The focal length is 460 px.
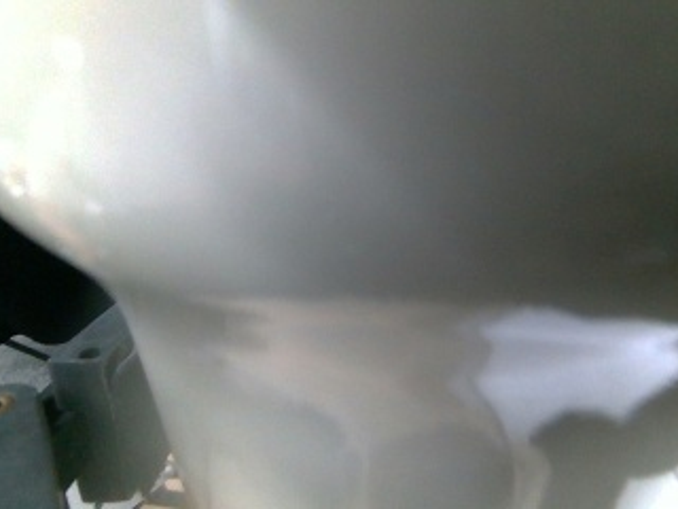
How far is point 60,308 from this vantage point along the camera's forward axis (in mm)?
1364

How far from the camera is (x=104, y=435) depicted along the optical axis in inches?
2.80

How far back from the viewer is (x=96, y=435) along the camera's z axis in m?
0.071

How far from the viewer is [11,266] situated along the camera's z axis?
1.223 m
